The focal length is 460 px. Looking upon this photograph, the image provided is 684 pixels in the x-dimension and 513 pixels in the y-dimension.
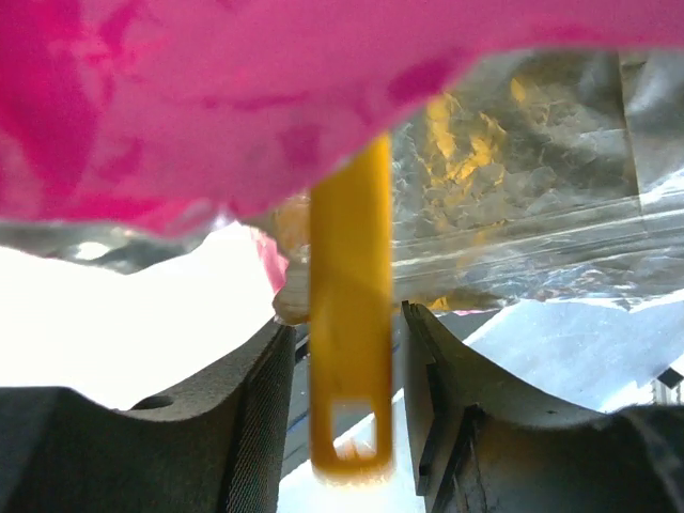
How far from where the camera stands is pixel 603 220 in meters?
0.161

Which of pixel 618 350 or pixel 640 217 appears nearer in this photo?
pixel 640 217

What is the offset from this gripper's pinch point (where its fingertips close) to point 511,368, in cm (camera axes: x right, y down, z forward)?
(19.8, 11.3, 39.3)

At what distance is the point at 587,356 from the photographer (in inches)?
23.74

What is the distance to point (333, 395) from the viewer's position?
120 mm

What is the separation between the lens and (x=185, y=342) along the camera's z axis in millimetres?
350

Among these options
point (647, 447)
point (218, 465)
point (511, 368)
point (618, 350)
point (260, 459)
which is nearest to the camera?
point (647, 447)

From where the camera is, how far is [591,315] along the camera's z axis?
1.833 ft

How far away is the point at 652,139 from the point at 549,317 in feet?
1.337

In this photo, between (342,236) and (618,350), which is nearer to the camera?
(342,236)

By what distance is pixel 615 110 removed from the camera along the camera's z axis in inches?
6.19

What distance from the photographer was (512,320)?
497 mm

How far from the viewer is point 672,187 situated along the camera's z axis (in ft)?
0.506

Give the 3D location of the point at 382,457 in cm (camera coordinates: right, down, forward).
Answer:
(1.0, 5.2, 11.9)

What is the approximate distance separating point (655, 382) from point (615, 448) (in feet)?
2.850

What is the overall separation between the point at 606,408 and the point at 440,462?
767 mm

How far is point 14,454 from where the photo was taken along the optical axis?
31 millimetres

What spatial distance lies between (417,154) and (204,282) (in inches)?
8.52

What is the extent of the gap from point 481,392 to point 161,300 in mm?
286

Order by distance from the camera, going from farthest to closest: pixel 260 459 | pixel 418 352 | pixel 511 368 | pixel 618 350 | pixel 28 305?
1. pixel 618 350
2. pixel 511 368
3. pixel 28 305
4. pixel 418 352
5. pixel 260 459

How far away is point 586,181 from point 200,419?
0.155m

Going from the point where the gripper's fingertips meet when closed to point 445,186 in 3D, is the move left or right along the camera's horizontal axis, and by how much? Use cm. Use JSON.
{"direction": "right", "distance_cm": 3.4}

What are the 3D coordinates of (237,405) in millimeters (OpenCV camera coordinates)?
(-17, 24, 75)

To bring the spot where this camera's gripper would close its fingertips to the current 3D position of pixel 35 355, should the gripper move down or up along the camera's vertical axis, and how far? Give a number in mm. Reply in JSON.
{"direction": "down", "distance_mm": 46}

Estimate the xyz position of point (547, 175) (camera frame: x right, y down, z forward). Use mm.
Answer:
(75, -29, 166)

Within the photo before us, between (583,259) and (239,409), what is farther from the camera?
(583,259)

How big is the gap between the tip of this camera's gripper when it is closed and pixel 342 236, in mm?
35
